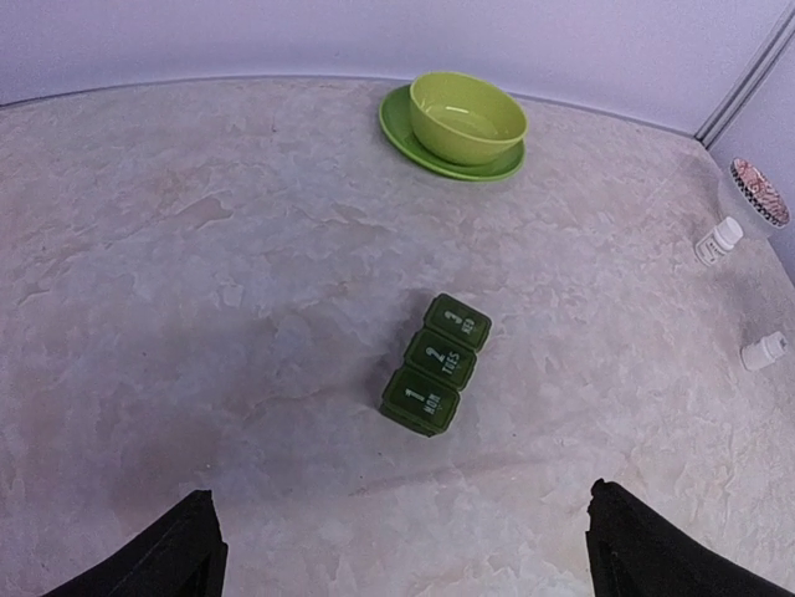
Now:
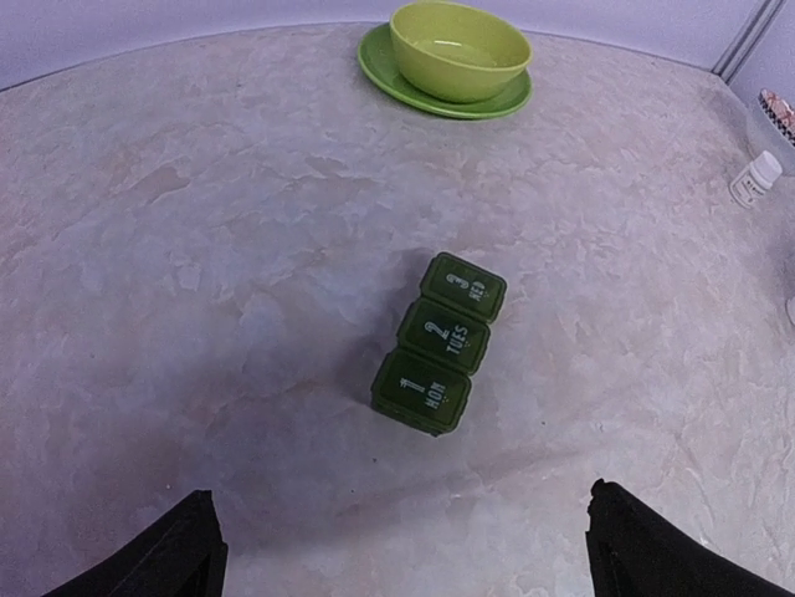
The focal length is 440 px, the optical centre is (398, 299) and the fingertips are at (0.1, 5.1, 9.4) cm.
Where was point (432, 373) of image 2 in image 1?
[430, 387]
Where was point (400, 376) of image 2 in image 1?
[405, 387]
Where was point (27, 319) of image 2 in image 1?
[81, 315]
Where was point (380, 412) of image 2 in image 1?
[387, 415]
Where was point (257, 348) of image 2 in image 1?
[289, 359]
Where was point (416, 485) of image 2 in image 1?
[411, 476]
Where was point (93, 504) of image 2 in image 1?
[139, 477]
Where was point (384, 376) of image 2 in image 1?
[393, 386]
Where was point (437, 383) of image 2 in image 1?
[434, 395]
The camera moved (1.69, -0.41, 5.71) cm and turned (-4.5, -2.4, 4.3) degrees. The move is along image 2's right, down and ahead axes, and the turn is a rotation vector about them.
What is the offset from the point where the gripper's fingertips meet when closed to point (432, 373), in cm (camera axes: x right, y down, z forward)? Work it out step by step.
Same point in image 1: (430, 387)
Lens distortion: small
Without the rotation = (430, 387) rotated by (4.5, 2.4, -4.3) degrees = (453, 349)
Parallax in y = 349 - 373 = -24 px
Pixels from centre = 349 - 299 = 50 px
Depth = (focal length · move down - pixels from centre · move ahead) / parallax = (440 · (-0.41) - 50 · 5.71) / (-24) = (-180.4 - 285.5) / (-24) = -465.9 / (-24) = 19.4 cm
Right of the camera = (x - centre x) · depth / focal length = (432 - 398) · 19.4 / 440 = 1.5 cm
Down from the camera = (y - centre y) · depth / focal length = (373 - 299) · 19.4 / 440 = 3.3 cm
Offset = (right, down, depth) - fingertips = (1.5, 3.3, 19.4) - (0.1, 5.1, 9.4) = (1.4, -1.8, 10.0) cm
Between the fingers? no
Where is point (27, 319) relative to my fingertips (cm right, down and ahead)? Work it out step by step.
Same point in image 1: (81, 315)
Lens distortion: too large to triangulate
Estimated depth ≈ 19.4 cm
Right of the camera ≈ -21.9 cm
Down from the camera ≈ 1.2 cm
Offset = (right, down, depth) - fingertips = (-21.9, 1.2, 19.4) - (0.1, 5.1, 9.4) = (-22.0, -3.9, 10.0) cm
Between the fingers? no
